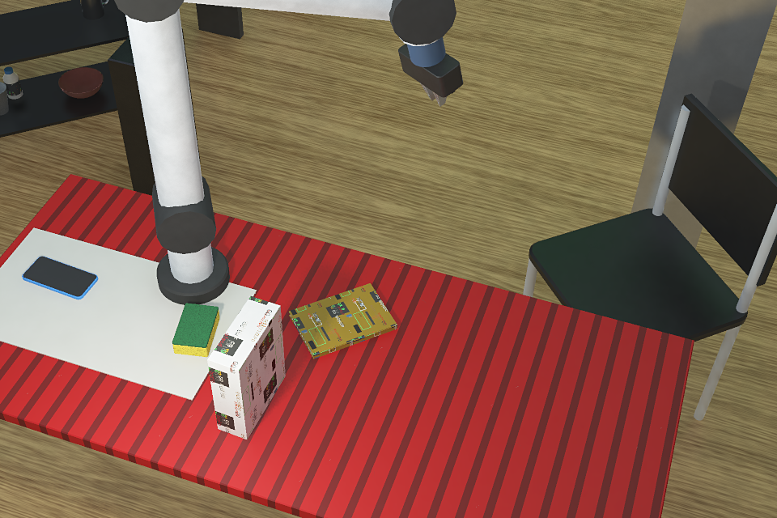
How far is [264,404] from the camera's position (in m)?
1.93

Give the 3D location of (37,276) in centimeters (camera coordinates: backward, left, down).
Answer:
(-214.5, 70.7, 3.5)

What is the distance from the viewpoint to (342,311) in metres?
2.10

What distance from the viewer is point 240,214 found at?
353.4cm

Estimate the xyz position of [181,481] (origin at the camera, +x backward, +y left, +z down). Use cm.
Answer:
(-281.7, 54.8, 59.1)

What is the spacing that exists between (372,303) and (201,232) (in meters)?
0.37

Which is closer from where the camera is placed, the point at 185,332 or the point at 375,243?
the point at 185,332

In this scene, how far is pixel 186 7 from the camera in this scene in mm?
4376

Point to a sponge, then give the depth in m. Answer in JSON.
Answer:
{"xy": [196, 330], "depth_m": 2.023}

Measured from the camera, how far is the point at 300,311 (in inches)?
82.53

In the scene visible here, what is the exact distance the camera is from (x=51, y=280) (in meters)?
2.14

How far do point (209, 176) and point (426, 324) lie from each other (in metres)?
1.75

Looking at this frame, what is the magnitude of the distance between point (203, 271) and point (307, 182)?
1.58 m

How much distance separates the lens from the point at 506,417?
76.65 inches

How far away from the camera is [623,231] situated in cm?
286.1

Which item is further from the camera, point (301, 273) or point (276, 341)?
point (301, 273)

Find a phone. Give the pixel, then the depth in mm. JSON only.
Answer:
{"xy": [60, 278], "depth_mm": 2143}

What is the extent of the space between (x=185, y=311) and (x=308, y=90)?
209.1cm
